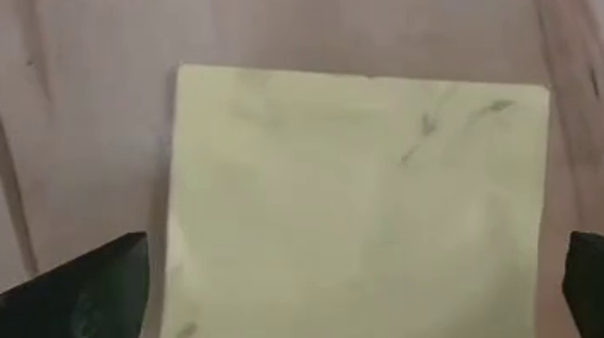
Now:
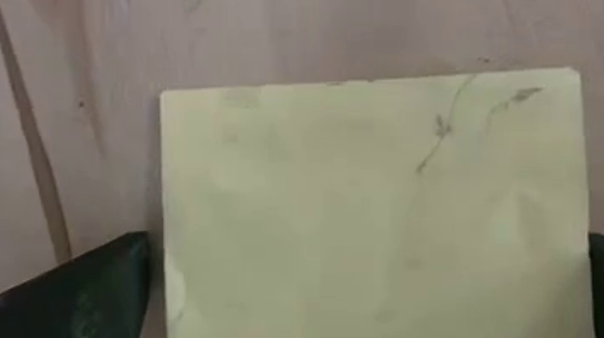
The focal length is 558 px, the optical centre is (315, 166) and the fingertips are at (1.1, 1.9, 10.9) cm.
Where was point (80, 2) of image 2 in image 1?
out of view
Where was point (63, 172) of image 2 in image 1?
[12, 122]
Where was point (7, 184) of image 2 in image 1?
out of view
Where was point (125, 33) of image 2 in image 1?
[73, 4]
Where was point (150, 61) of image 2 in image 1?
[96, 28]
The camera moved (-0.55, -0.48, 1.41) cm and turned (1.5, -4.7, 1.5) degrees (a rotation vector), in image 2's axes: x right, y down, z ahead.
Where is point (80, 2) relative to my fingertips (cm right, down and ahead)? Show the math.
Same point in image 1: out of view, so can't triangulate
Depth by eye ≈ 8.9 cm
Right of the camera = (x - centre x) × depth / focal length = (80 - 315) × 8.9 / 558 = -3.7 cm
Down from the camera = (y - centre y) × depth / focal length = (2 - 166) × 8.9 / 558 = -2.6 cm
From the fingertips = (right, down, depth) - fingertips = (-3.7, -2.6, 8.9) - (1.1, 1.9, 10.9) = (-4.8, -4.5, -2.0) cm
Is that point where the fingertips would close? no
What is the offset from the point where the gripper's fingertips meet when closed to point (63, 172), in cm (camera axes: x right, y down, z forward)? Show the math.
Same point in image 1: (12, 122)
Lens distortion: small
With the camera's turn undone = (12, 122) rotated by (-1.5, 4.7, -1.5) degrees = (68, 145)
Parallax in y = 145 - 172 = -27 px
Pixels from centre = 145 - 166 = -21 px
Depth = (focal length × move down - pixels from centre × move ahead) / parallax = (558 × (-0.48) - (-21) × 1.41) / (-27) = (-267.84 - (-29.61)) / (-27) = -238.23 / (-27) = 8.8 cm
Right of the camera = (x - centre x) × depth / focal length = (63 - 315) × 8.8 / 558 = -4.0 cm
Down from the camera = (y - centre y) × depth / focal length = (172 - 166) × 8.8 / 558 = 0.1 cm
From the fingertips = (right, down, depth) - fingertips = (-4.0, 0.1, 8.8) - (1.1, 1.9, 10.9) = (-5.1, -1.8, -2.1) cm
Is that point where the fingertips would close? no
